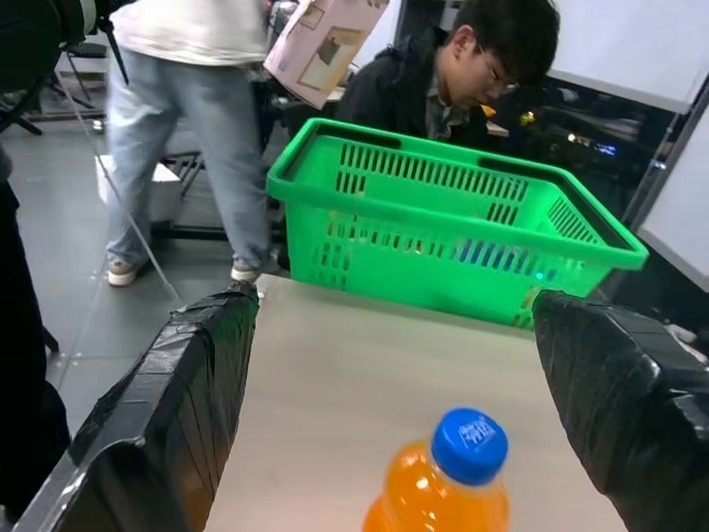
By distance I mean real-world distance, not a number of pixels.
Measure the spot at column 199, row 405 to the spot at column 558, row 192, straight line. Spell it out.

Six hundred fifty-three millimetres.

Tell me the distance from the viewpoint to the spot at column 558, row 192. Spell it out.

Six hundred twenty-two millimetres.

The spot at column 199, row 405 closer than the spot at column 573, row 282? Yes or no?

Yes.

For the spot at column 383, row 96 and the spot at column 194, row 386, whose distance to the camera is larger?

The spot at column 383, row 96.

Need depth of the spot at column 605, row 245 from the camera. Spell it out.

Four hundred seventy-four millimetres.

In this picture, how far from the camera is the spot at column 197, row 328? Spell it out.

Seventy-two millimetres.

